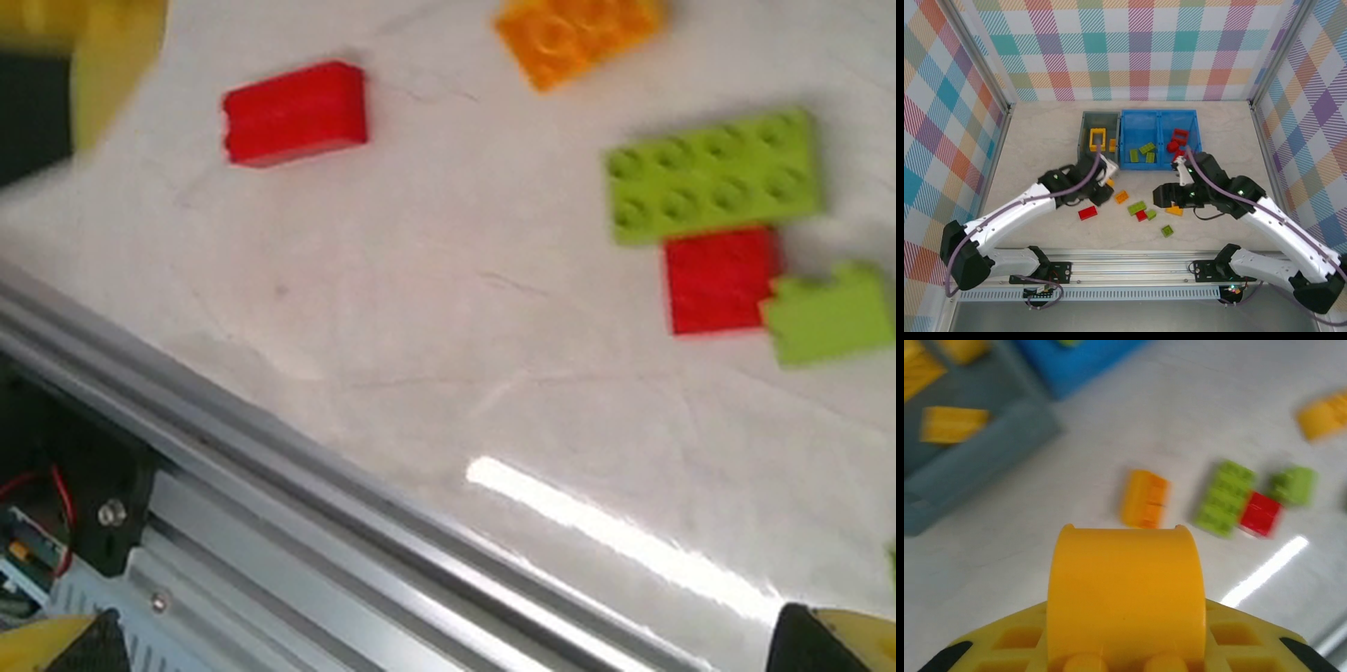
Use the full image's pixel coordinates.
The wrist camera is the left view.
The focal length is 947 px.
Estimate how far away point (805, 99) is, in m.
0.288
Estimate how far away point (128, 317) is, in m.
0.470
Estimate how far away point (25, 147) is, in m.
0.212
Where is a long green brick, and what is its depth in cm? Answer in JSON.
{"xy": [712, 175], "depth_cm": 28.6}
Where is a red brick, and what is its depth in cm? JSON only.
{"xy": [293, 111], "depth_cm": 38.3}
